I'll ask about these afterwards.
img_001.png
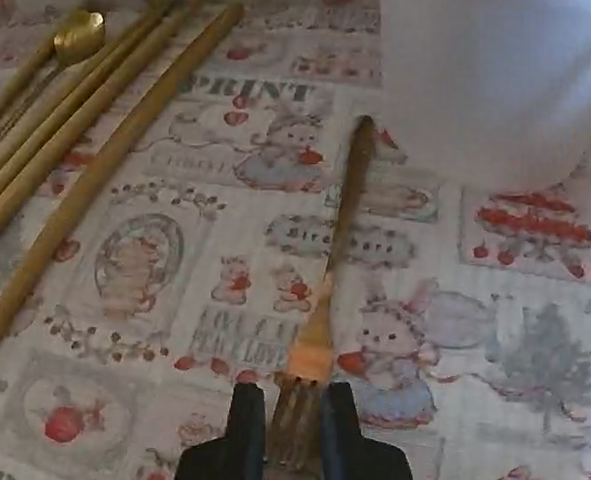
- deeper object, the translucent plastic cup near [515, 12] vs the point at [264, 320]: point at [264, 320]
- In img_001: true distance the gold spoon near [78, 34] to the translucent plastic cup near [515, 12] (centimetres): 19.7
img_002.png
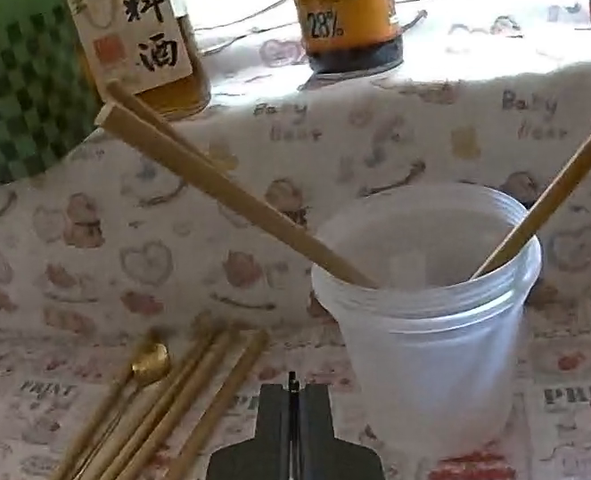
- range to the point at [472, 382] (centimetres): 21.2
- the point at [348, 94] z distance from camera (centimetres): 28.1
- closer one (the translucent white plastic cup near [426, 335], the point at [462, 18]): translucent white plastic cup near [426, 335]
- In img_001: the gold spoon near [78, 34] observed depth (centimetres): 23.1
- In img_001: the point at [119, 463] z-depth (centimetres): 12.4
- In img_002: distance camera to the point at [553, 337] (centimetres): 29.1
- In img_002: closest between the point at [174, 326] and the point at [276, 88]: point at [276, 88]
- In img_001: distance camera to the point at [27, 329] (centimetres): 14.9
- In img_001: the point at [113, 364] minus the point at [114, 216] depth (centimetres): -3.3
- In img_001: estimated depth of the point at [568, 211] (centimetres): 16.6
